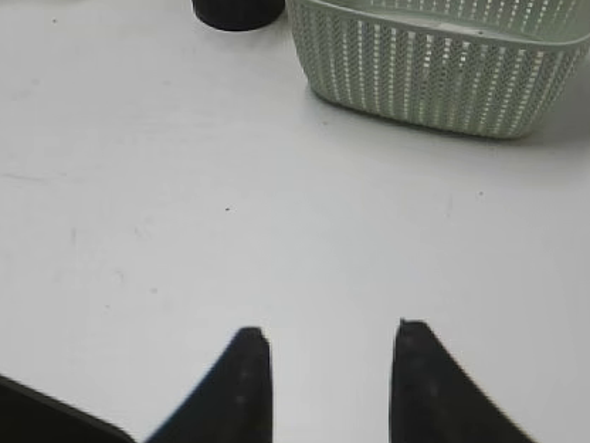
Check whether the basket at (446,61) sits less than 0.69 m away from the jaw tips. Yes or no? Yes.
